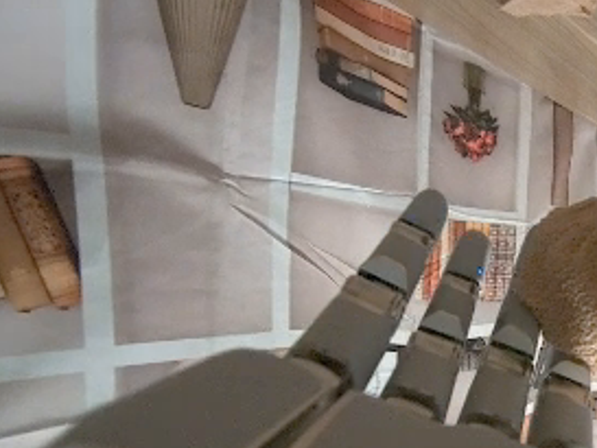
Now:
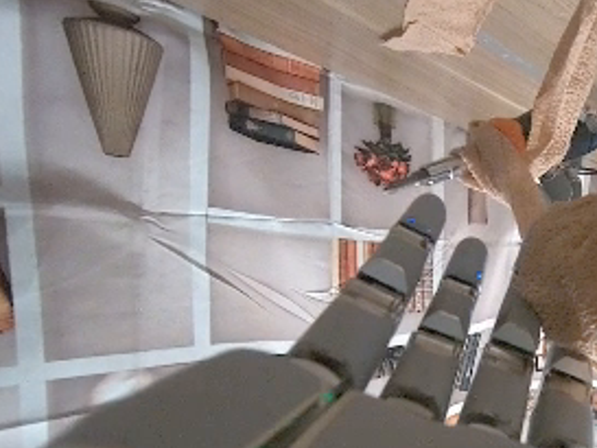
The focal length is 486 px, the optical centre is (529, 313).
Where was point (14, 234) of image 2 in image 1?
[82, 193]
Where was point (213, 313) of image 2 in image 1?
[292, 295]
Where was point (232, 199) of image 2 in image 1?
[318, 164]
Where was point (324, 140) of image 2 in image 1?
[413, 102]
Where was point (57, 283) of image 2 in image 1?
[129, 252]
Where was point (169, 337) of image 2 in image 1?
[246, 321]
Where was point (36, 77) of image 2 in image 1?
[111, 5]
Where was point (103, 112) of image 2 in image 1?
[184, 53]
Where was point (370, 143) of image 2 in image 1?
[459, 108]
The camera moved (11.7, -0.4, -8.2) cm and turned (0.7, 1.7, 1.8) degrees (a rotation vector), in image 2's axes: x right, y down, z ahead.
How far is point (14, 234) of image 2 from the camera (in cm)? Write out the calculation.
In image 1: (82, 193)
Lens distortion: small, but non-square pixels can throw off triangulation
Depth ≈ 45.4 cm
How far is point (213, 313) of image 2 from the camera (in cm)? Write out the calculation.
In image 1: (292, 295)
Lens distortion: small
Without the rotation = (292, 295) rotated by (-0.7, -1.7, -1.8) degrees = (274, 309)
Parallax in x = 274 − 213 = 61 px
Pixels from centre = 274 − 529 = -255 px
Depth = (focal length × move right − pixels from centre × move ahead) ÷ parallax = (486 × 11.7 − (-255) × (-8.2)) ÷ 61 = (5686.2 − 2091) ÷ 61 = 3595.2 ÷ 61 = 58.9 cm
